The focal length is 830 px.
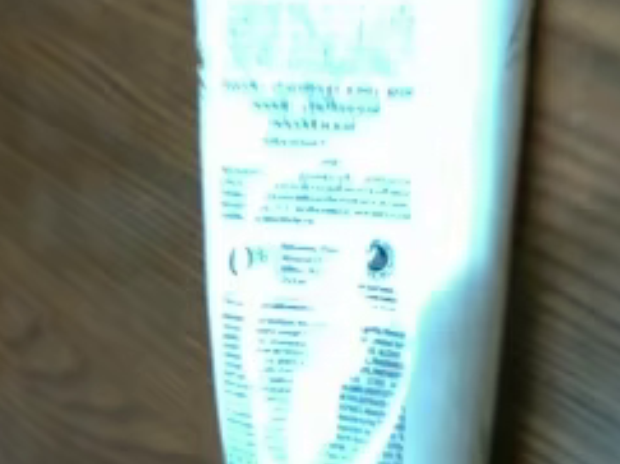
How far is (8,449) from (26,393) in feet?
0.14

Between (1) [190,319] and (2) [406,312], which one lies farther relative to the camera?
(1) [190,319]

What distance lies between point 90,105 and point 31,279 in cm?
8.6

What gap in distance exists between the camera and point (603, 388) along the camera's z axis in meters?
0.16

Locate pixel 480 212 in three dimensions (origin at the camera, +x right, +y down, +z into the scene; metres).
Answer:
(0.031, -0.003, 0.148)

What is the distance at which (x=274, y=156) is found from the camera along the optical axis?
0.15m

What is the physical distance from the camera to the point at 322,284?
0.15m

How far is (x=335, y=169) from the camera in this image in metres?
0.15

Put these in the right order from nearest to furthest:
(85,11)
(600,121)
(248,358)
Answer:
(600,121)
(248,358)
(85,11)

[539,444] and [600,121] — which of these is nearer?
[600,121]

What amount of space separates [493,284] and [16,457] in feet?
0.93

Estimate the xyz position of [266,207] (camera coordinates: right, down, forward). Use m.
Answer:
(-0.007, -0.004, 0.156)

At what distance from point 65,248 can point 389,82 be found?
0.18m

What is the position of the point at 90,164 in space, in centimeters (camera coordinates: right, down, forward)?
(-6.7, -2.1, 27.0)

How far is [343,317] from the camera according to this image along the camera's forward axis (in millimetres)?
153

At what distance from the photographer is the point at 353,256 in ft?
0.49

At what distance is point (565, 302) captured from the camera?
6.23 inches

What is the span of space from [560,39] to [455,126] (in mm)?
26

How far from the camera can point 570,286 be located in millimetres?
157

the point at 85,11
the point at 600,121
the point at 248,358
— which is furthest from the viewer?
the point at 85,11

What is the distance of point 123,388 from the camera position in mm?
291

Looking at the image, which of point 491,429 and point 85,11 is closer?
point 491,429

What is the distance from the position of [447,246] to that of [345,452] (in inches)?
1.73
